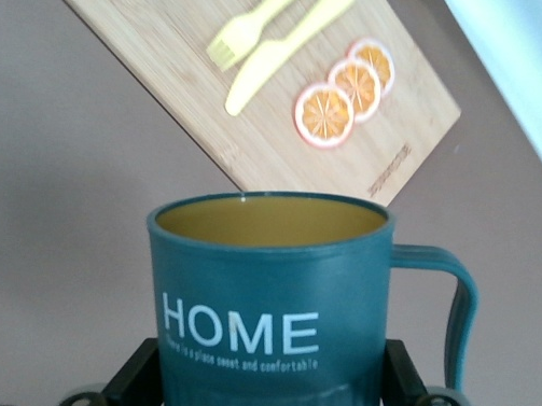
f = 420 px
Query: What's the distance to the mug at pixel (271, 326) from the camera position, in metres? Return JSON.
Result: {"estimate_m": 0.100}
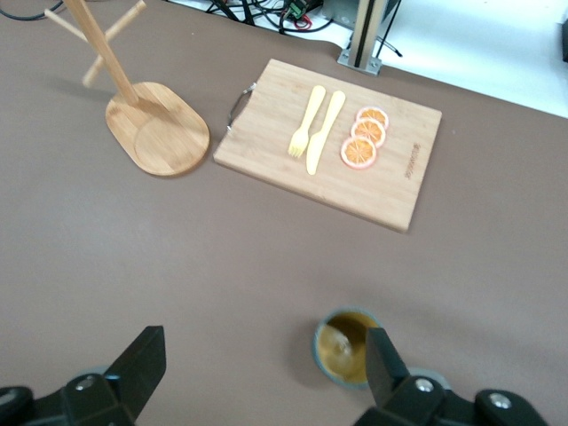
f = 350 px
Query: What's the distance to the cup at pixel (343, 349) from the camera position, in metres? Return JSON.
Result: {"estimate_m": 0.461}
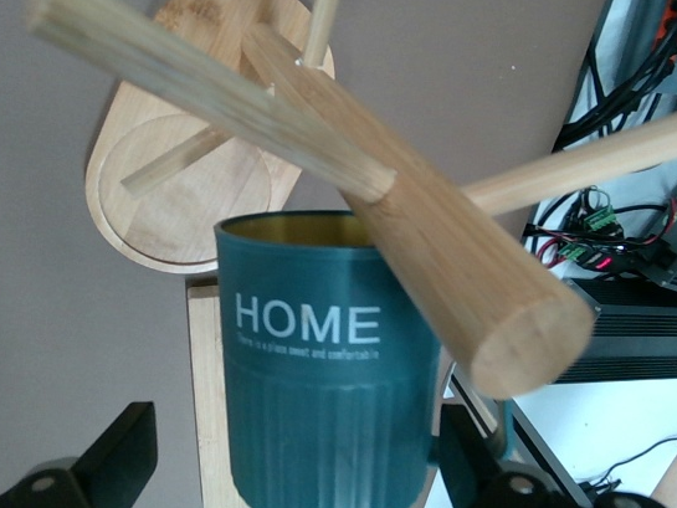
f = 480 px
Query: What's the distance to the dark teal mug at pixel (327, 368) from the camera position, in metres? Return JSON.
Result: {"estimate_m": 0.137}
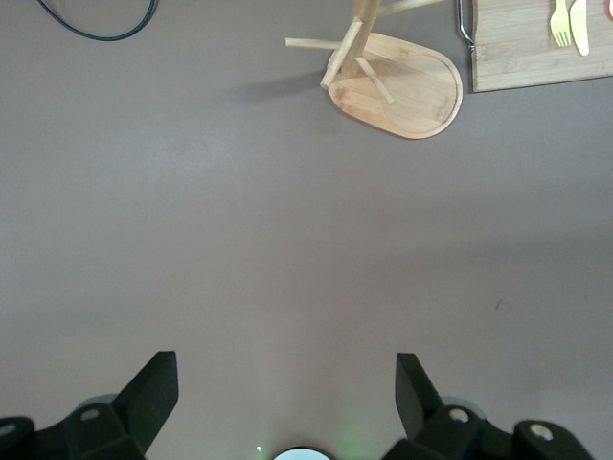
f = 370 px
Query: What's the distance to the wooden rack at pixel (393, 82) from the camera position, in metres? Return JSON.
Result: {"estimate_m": 0.581}
